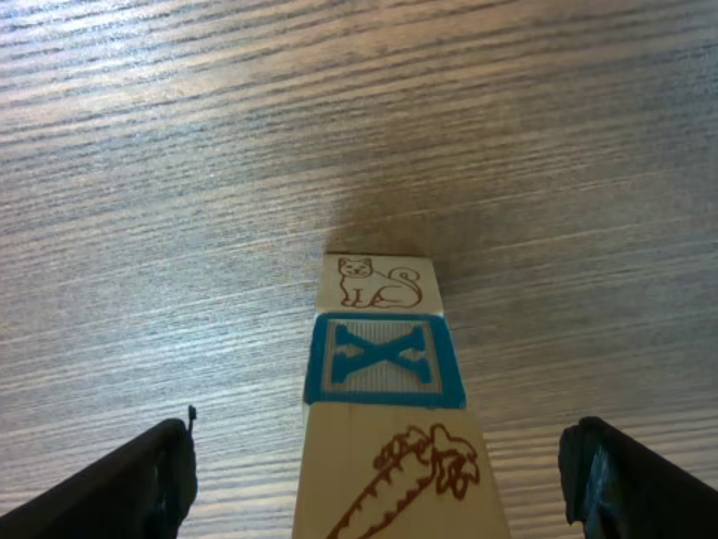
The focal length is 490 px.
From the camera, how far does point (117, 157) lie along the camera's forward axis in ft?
0.42

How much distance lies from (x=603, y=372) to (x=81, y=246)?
166 millimetres

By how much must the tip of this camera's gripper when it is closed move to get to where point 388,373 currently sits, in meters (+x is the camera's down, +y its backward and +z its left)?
(-0.013, -0.004, -0.001)

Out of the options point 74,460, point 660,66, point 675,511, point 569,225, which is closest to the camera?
point 675,511

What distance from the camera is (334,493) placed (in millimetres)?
77

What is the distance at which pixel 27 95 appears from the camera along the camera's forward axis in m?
0.12

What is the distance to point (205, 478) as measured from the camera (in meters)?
0.18

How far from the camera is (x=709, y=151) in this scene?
0.12 metres

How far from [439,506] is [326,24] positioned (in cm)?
10.2

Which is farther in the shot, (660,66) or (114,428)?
(114,428)

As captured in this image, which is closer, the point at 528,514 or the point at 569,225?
the point at 569,225

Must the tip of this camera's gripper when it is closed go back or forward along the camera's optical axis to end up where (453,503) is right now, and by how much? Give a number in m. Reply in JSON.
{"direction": "back", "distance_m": 0.020}

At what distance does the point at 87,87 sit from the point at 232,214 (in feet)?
0.15

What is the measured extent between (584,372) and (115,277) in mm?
150

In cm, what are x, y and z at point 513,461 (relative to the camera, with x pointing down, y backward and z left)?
(7.3, -18.0, -5.9)

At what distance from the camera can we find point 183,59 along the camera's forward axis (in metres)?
0.12

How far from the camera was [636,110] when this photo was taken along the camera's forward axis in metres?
0.12

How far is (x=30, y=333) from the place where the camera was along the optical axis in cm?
15.4

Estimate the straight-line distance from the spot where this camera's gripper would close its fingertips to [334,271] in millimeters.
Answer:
51

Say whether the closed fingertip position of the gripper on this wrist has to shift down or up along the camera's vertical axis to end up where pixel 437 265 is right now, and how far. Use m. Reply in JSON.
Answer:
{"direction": "up", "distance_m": 0.035}

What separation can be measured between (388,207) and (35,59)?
0.297 ft

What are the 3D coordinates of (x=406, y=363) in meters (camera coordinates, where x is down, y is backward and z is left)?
(0.020, -0.102, -0.010)

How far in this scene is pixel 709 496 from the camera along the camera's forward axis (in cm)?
6.0

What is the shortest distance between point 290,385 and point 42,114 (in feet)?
0.34

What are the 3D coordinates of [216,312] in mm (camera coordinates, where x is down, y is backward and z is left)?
(13, -150, 43)

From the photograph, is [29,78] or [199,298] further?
[199,298]

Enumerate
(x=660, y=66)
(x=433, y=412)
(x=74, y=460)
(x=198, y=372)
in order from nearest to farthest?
(x=433, y=412) < (x=660, y=66) < (x=198, y=372) < (x=74, y=460)
